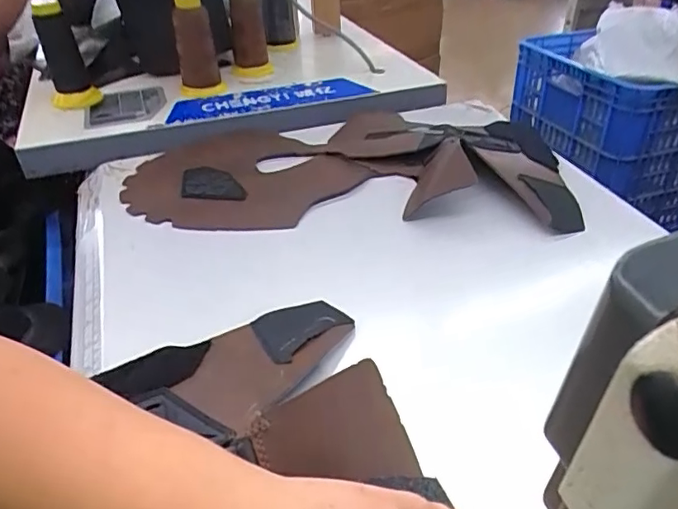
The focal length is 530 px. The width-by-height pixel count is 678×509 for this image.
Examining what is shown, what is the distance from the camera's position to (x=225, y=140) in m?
0.629

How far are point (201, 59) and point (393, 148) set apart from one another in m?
0.261

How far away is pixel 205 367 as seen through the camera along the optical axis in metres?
0.351

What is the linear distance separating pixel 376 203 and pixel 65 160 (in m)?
0.359

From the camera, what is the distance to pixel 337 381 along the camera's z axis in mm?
306

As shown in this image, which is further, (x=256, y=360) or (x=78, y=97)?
(x=78, y=97)

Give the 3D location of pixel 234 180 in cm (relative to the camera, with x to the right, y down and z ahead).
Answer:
(-10.4, -7.4, 53.9)

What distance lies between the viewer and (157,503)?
22.2 cm

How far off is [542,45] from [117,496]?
1.356m

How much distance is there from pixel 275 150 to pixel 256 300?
171mm

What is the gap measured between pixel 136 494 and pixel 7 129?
35.03 inches

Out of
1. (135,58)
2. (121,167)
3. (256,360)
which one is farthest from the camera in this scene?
(135,58)

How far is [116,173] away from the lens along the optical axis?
0.563 metres

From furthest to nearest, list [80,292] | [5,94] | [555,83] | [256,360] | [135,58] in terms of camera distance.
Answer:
1. [555,83]
2. [5,94]
3. [135,58]
4. [80,292]
5. [256,360]

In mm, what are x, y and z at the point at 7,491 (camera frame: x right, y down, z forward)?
(-143, 103, 239)

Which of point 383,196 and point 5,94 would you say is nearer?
point 383,196

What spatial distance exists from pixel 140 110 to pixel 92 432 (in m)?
0.477

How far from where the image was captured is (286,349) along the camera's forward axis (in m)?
0.359

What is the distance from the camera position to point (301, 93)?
68.4cm

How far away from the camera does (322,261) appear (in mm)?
540

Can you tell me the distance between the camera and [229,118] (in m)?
0.640

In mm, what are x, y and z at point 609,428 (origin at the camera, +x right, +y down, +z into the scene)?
(49, 31, 94)

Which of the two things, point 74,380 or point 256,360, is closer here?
point 74,380
